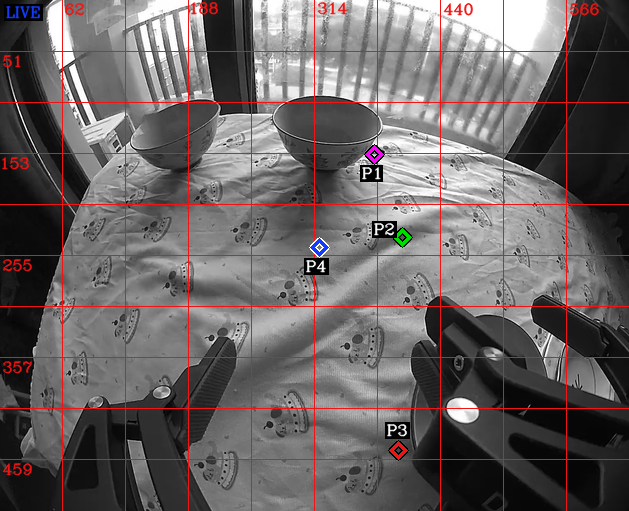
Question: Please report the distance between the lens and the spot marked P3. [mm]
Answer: 155

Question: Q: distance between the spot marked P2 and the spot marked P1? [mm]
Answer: 148

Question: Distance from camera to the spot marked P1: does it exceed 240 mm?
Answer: Yes

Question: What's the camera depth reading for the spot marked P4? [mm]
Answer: 250

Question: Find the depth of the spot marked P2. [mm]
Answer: 263

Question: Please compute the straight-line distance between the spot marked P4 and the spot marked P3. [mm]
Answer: 199

